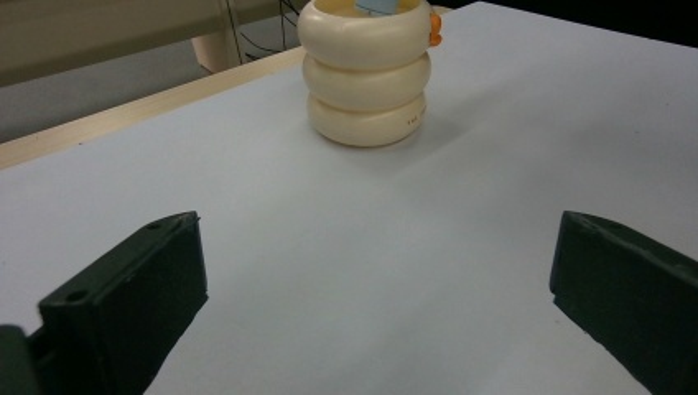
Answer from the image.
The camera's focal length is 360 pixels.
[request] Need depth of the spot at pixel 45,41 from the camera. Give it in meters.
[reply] 1.210 m or so.
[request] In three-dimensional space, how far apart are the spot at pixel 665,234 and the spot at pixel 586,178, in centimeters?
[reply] My estimate is 6.0 cm.
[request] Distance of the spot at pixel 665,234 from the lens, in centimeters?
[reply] It's roughly 22.7 cm from the lens.
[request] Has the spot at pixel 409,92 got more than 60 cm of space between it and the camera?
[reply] no
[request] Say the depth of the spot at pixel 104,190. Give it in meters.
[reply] Looks like 0.268 m.
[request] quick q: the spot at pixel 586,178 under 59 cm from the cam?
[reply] yes
